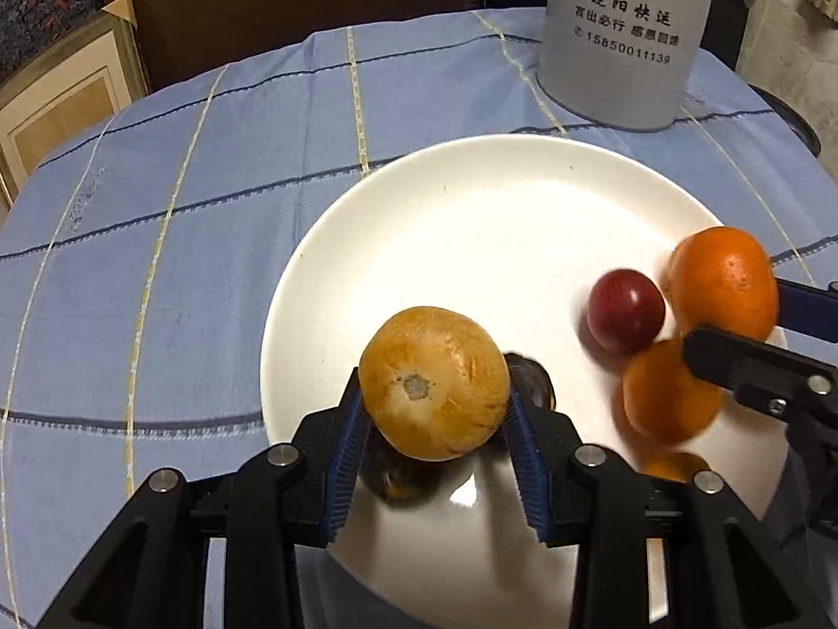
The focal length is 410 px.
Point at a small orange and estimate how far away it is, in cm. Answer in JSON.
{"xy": [668, 397], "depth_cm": 13.4}
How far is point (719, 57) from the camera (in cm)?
100.9
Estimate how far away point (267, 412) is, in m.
0.142
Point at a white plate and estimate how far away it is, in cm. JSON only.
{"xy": [472, 188], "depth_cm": 23.3}
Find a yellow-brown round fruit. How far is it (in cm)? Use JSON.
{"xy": [433, 380], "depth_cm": 9.8}
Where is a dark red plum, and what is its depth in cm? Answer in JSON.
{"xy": [625, 310], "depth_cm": 16.0}
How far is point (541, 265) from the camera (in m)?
0.215
